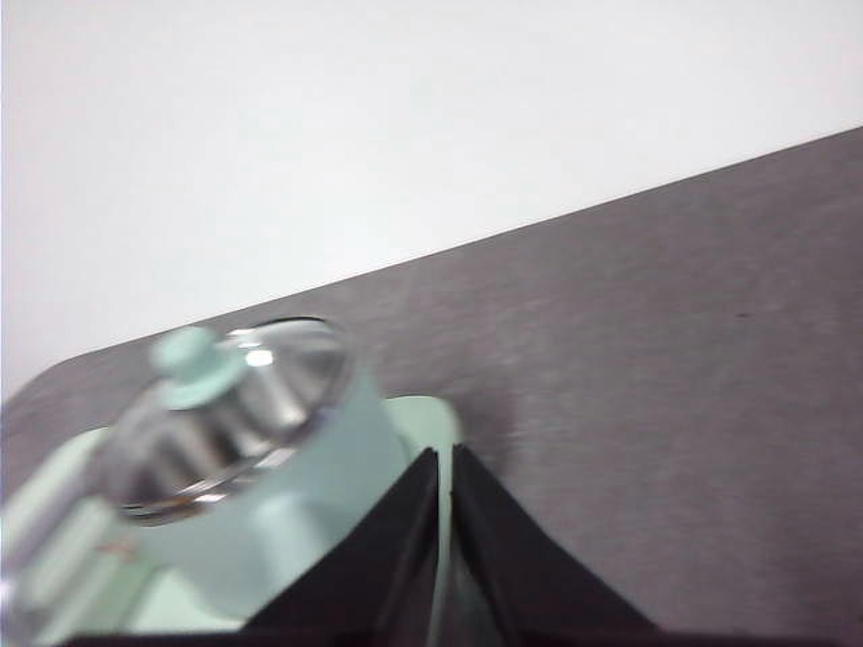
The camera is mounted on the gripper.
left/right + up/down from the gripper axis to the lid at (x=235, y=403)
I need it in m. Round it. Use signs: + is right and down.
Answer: -0.11, 0.09
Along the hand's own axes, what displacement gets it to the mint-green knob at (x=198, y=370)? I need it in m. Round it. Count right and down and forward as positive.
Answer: -0.13, 0.07, 0.18
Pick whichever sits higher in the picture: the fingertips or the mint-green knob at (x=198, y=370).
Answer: The mint-green knob at (x=198, y=370).
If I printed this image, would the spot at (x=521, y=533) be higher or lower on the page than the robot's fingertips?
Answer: Lower.
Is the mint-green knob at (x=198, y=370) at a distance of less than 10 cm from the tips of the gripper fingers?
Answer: No.
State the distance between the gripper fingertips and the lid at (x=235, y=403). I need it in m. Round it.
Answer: 0.24
